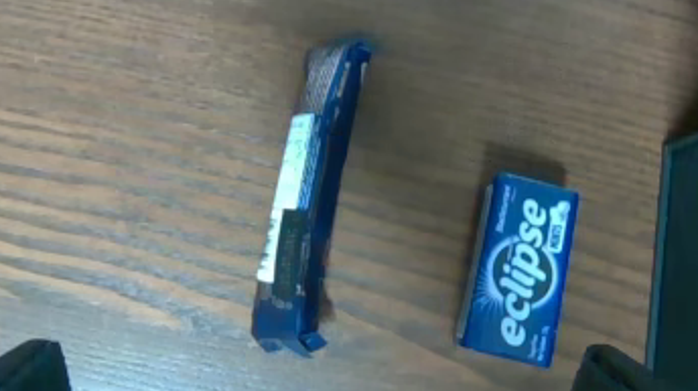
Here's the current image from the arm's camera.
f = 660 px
### A curtain drawn sideways across the camera's view hides the blue Eclipse gum pack at [506, 327] sooner than the dark blue foil snack pack at [291, 274]. Was it drawn from the left or right?
Right

### Which way would a fan aimed from the dark blue foil snack pack at [291, 274] at the blue Eclipse gum pack at [506, 327] push the air, right or left as seen by the camera?
Right

